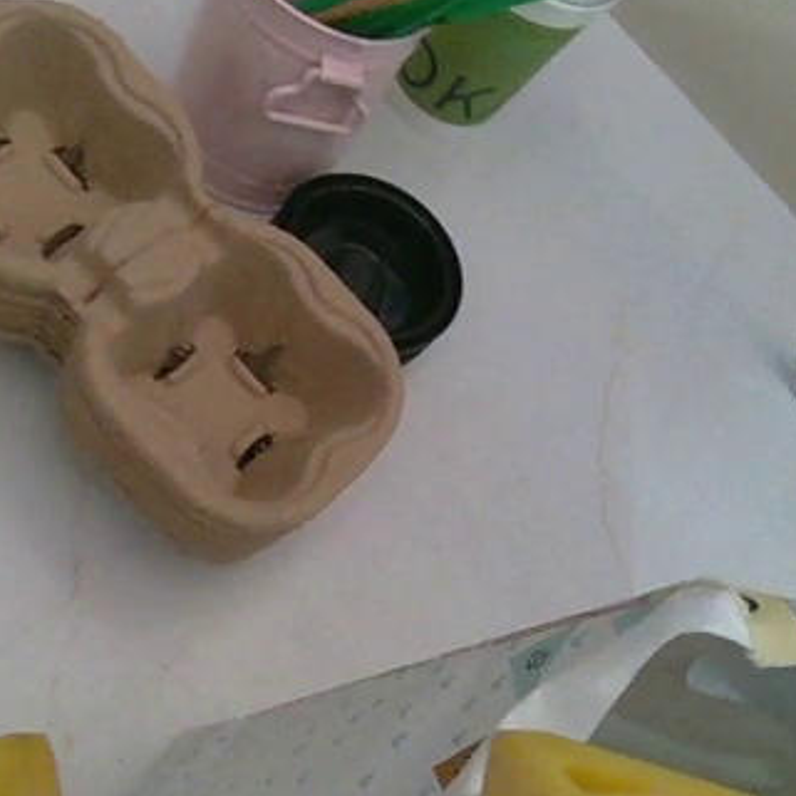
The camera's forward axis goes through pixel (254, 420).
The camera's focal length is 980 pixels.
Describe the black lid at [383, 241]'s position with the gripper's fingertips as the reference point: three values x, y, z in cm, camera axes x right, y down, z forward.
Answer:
(5.8, -11.7, 35.9)
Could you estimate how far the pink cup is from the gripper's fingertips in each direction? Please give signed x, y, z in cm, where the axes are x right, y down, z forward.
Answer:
(0.8, -16.9, 30.0)
